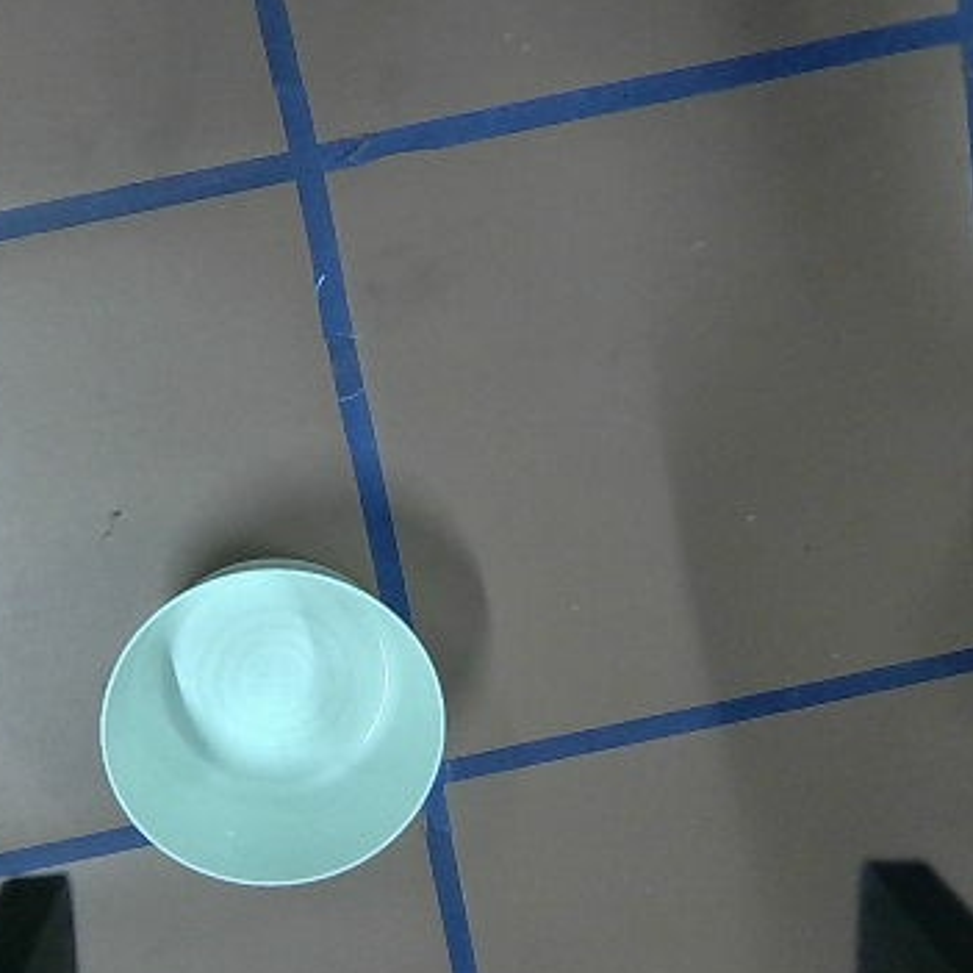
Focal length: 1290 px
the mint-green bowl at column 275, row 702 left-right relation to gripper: Left
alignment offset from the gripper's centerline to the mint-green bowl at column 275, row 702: Left 0.046 metres, then down 0.080 metres
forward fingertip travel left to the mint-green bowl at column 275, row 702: 0.318 metres
